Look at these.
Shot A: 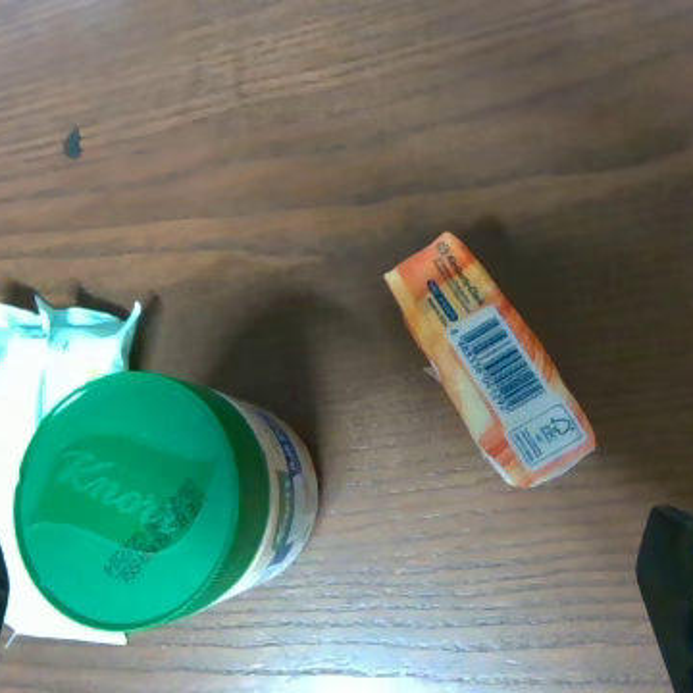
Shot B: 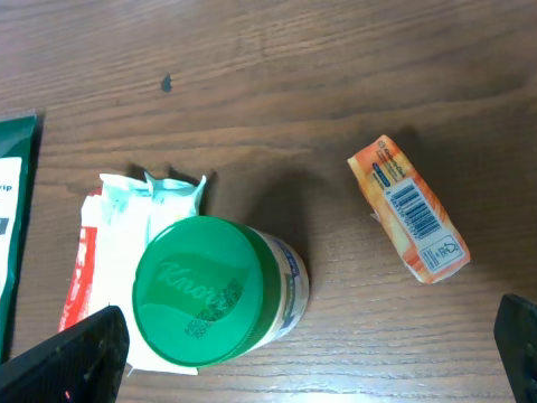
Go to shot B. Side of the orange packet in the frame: right.
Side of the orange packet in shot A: right.
